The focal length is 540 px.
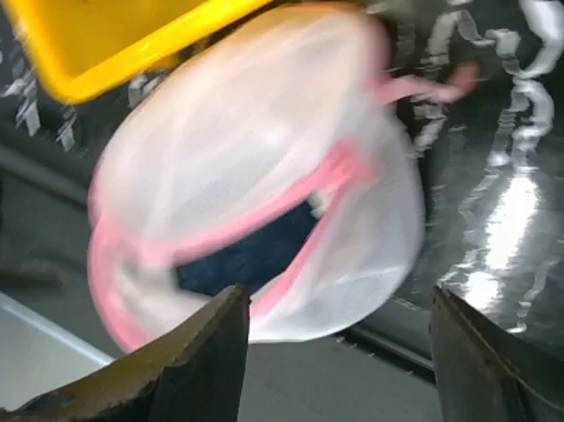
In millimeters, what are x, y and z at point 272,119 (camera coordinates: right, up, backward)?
(-3, 37, -223)

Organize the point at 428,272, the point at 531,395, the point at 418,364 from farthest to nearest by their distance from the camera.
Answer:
the point at 418,364, the point at 428,272, the point at 531,395

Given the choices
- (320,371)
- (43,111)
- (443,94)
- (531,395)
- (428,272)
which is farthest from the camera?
(43,111)

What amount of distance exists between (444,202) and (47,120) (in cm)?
29.2

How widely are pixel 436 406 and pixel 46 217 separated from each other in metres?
0.324

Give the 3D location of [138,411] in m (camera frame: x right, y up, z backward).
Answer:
(-0.019, -0.027, -0.073)

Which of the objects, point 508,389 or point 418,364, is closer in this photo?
point 508,389

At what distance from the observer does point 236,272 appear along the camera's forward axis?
290mm

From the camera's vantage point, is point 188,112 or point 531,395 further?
point 188,112

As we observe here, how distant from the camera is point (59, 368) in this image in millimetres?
489

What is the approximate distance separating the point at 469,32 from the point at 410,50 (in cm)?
3.1

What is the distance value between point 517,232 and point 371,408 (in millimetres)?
154

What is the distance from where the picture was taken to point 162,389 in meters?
0.082

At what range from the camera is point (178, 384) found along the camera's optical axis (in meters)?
0.089

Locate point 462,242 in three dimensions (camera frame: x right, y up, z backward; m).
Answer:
(0.101, -0.017, -0.291)

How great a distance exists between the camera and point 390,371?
0.334 metres

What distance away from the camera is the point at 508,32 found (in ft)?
0.828

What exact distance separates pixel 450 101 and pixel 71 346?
14.66 inches

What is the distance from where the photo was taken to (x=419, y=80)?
27.9 cm

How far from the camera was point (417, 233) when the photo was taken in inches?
11.49

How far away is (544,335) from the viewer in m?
0.283

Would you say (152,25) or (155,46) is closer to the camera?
(155,46)

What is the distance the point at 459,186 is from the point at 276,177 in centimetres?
11.8
